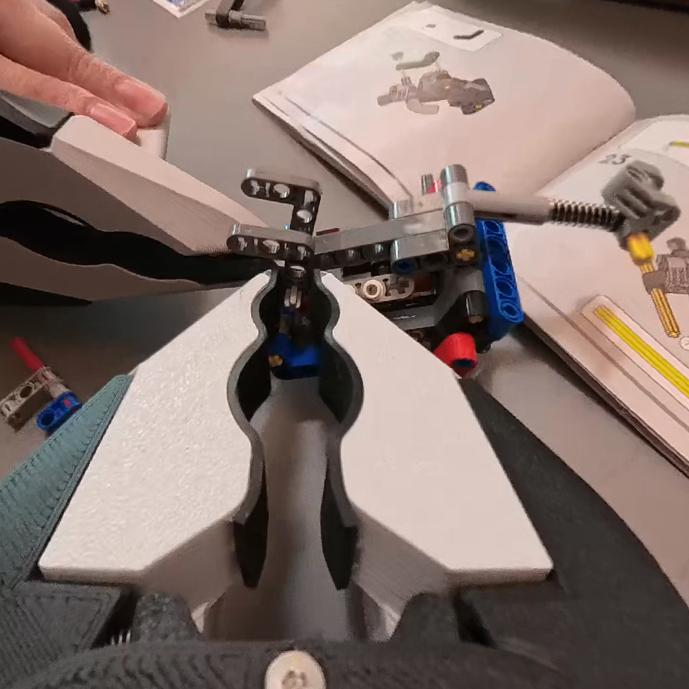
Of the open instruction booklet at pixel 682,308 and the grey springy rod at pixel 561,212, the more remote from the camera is the open instruction booklet.
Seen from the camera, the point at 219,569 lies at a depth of 71 millimeters.
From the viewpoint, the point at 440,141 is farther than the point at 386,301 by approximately 56 millimeters.
